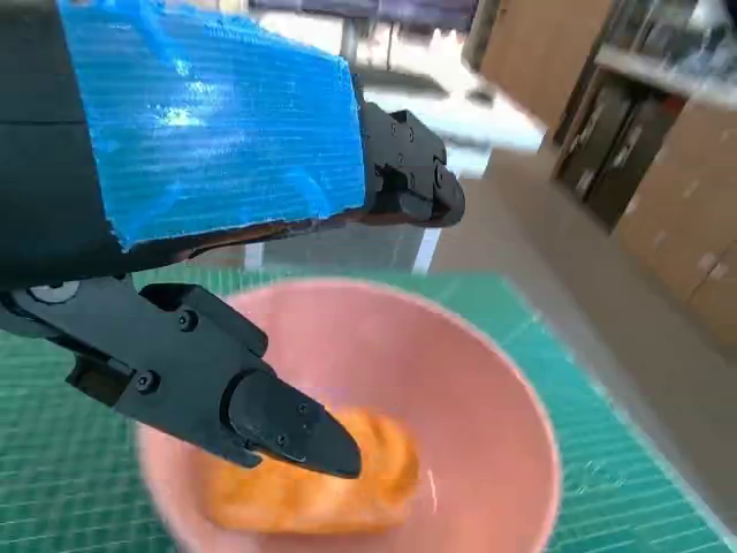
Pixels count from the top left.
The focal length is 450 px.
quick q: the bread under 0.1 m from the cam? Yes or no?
No.
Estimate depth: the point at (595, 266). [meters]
2.1
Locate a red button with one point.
Not found.
